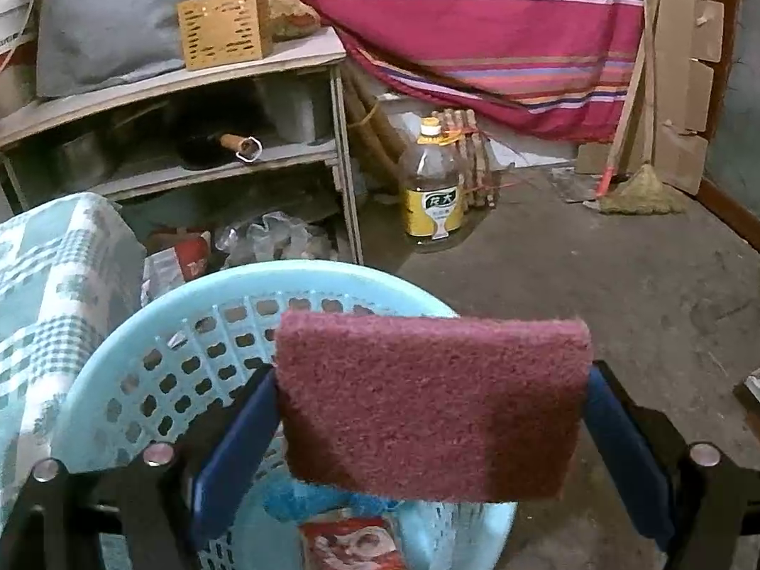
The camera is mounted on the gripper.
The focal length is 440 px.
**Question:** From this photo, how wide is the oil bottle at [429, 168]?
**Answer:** Around 15.0 cm, I'd say.

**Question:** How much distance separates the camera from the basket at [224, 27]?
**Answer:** Somewhere near 61.1 cm.

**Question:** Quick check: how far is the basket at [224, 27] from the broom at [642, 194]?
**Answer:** 123.4 cm or so.

